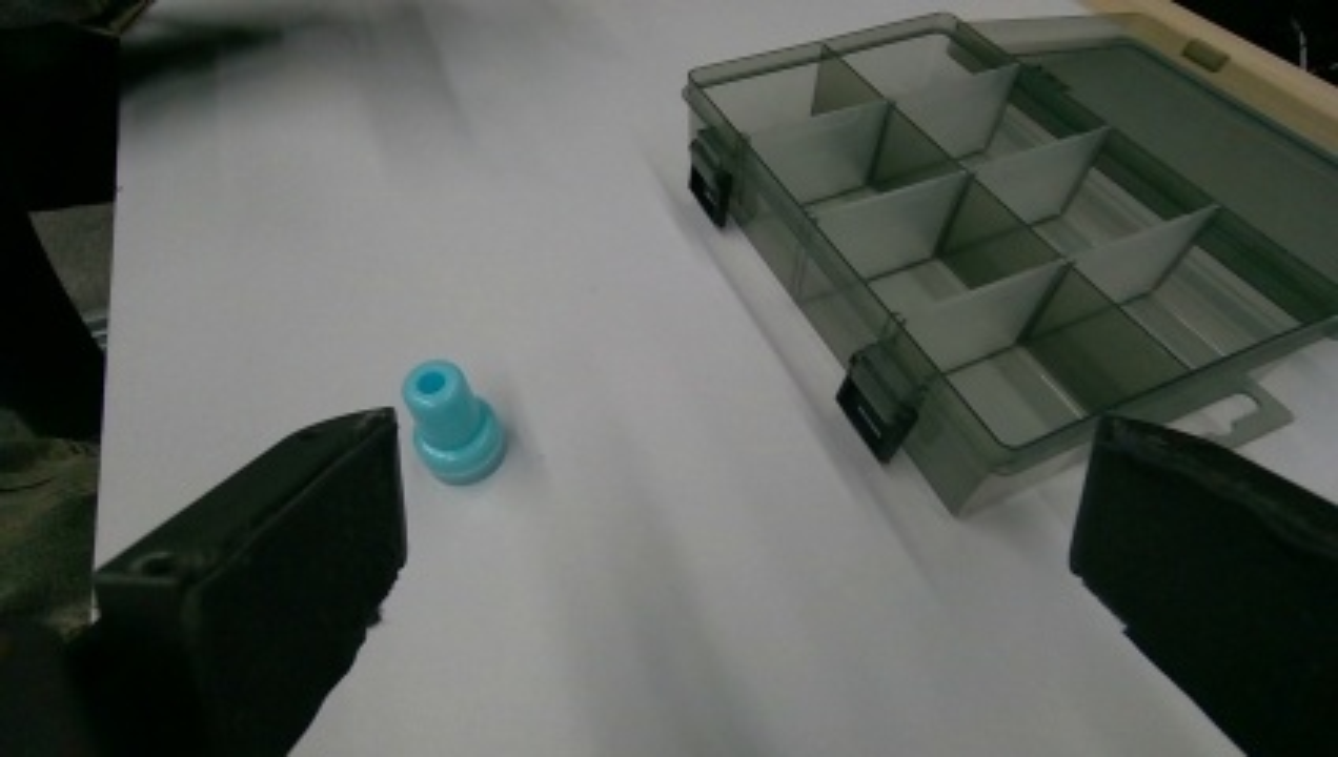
> How wide must the gripper open to fit around the plug?
25 millimeters
> Figure out the length of the plug.
40 millimeters
> Depth reading at the plug?
194 millimeters
